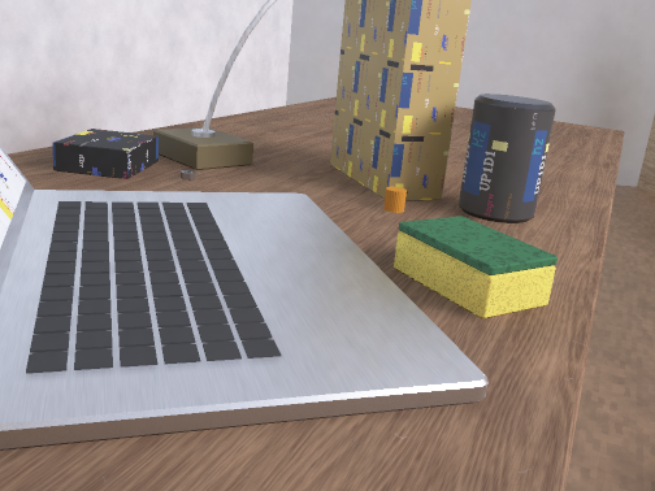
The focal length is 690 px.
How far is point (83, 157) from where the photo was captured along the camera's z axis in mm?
660

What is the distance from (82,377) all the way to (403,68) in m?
0.440

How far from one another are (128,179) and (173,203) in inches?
5.07

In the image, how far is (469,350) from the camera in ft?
1.248

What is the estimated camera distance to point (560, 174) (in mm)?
888

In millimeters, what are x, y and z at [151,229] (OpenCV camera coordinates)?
(-124, -11, 489)

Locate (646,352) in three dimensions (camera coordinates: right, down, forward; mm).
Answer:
(966, 324, 2051)

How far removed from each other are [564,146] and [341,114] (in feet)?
1.677

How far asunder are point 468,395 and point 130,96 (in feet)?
3.229

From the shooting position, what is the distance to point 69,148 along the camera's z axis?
2.163 ft

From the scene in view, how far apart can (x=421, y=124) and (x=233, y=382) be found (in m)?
0.421

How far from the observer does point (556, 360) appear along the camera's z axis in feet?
1.238

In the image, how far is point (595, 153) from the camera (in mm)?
1077

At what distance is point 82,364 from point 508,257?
0.257 metres

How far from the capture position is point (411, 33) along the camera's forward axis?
24.69 inches

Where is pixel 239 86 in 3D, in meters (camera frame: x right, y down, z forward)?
(-0.186, -0.338, 1.478)

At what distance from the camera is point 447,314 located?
0.424 metres

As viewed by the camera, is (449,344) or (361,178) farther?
(361,178)

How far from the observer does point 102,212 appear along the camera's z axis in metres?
0.516
